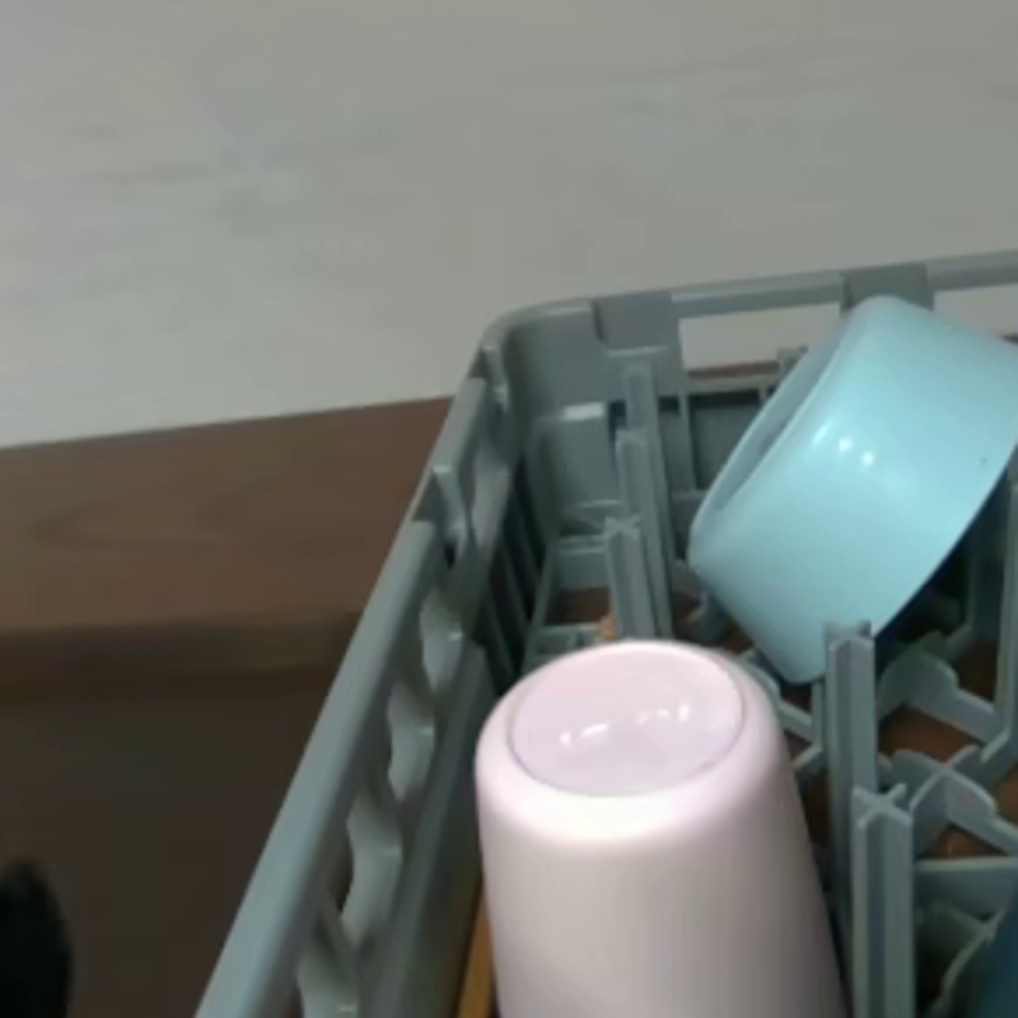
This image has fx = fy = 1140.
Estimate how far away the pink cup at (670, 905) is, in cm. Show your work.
Physical span ≈ 6.1 cm
Opposite edges: (492, 930), (818, 885)
Span in pixels = √((818 - 492)² + (930 - 885)²) = 329 px
Depth = focal length × physical span / span in pixels = 1140 × 6.1 / 329 = 21.1 cm
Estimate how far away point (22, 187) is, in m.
0.583
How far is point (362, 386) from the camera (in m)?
0.627
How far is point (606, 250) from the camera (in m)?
0.585
